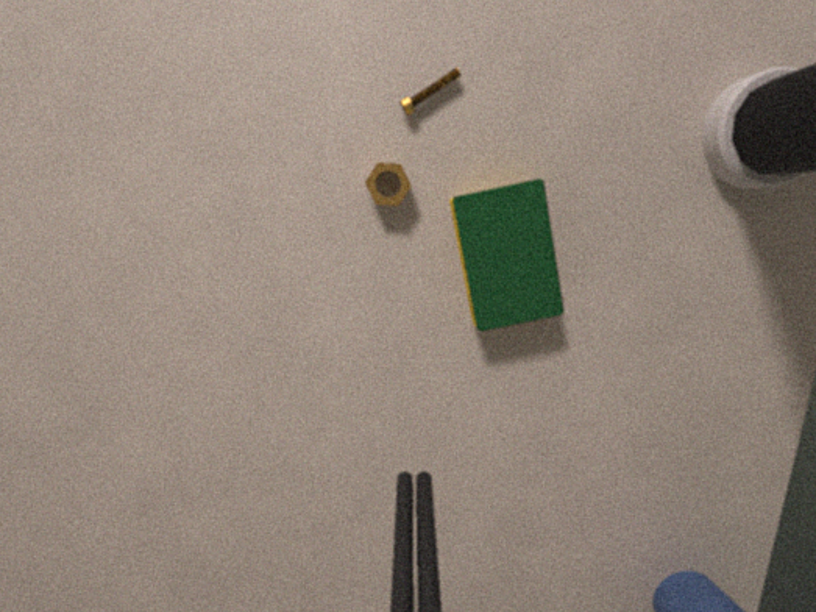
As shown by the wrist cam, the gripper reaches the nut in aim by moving up.
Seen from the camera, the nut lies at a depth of 32 cm.
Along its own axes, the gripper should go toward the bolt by 1 cm right and 17 cm up.
